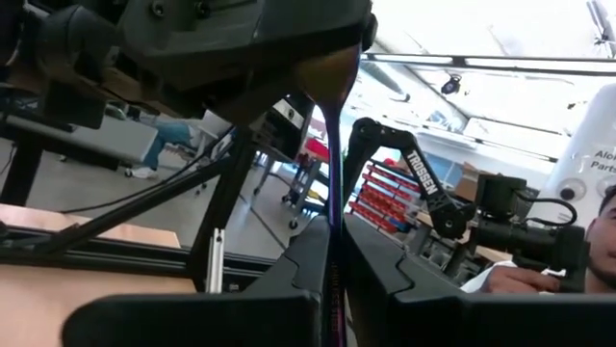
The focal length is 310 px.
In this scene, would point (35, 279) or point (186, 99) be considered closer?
point (186, 99)

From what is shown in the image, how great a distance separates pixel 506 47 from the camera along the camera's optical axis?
3653 millimetres

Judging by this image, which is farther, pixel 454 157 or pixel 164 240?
pixel 454 157

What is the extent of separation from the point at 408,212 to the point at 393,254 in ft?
11.61

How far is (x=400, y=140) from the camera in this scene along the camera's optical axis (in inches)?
26.37

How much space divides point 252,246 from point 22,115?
2259 millimetres

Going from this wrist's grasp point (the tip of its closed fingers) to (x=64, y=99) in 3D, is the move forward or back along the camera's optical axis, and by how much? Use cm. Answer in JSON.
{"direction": "forward", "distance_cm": 8.3}

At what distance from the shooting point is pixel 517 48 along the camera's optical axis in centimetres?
359.0

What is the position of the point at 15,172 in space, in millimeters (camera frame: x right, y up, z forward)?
(-1148, 18, 1202)

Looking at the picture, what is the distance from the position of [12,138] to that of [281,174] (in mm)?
3982

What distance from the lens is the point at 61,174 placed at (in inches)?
97.47

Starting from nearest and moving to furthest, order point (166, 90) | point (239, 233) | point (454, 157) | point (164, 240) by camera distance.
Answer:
point (166, 90)
point (164, 240)
point (239, 233)
point (454, 157)

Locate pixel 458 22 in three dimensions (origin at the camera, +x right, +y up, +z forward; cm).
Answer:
(171.9, 178.8, 359.4)

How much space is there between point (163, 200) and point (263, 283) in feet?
1.63

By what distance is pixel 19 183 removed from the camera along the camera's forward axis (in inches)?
48.01

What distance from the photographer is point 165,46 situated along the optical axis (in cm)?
11.3

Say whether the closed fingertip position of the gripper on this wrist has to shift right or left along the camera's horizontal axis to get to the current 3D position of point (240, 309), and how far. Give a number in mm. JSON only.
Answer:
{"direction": "left", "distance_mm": 18}

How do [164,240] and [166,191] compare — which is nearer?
[166,191]

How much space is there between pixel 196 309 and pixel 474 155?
5.32 metres

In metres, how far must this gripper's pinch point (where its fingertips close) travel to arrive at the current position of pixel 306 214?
4.18

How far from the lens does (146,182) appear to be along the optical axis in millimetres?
3138

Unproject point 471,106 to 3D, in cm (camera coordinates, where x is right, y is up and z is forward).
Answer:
(247.4, 108.0, 478.3)

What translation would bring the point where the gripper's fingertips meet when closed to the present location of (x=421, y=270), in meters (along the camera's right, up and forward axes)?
(0.014, -0.001, -0.042)

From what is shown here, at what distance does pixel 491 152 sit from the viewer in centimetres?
464.5

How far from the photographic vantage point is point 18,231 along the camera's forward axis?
46.0cm

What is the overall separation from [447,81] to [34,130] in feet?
16.24

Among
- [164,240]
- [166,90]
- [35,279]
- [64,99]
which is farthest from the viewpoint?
[164,240]
